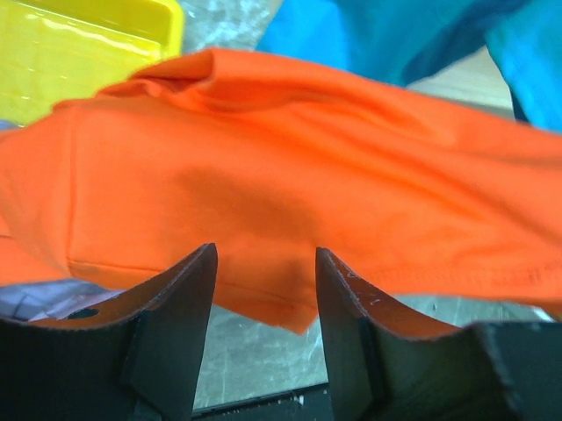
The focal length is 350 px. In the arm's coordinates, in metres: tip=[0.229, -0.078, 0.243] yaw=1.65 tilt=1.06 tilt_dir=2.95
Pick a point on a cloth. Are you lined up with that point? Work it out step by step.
Cloth: at (367, 181)
Going straight down, the gripper lands at: (245, 253)
Offset right in the picture ≈ 0.050 m
Offset up in the picture ≈ 0.036 m
Picture right, in the arm's axes = (cos(yaw), sin(yaw)) = (cos(1.65), sin(1.65)) = (-0.079, 0.997)
Picture up, in the arm's axes = (-sin(yaw), cos(yaw)) = (-0.997, -0.079)
Move = offset right × picture right + offset up × picture up = 0.050 × (-0.079, 0.997) + 0.036 × (-0.997, -0.079) = (-0.040, 0.047) m
Target = tip + move = (0.229, -0.078) + (-0.040, 0.047) = (0.189, -0.031) m
Length of the move = √((-0.040)² + 0.047²) = 0.062 m
Lined up (within 0.02 m)? 0.062 ≥ 0.02, so no
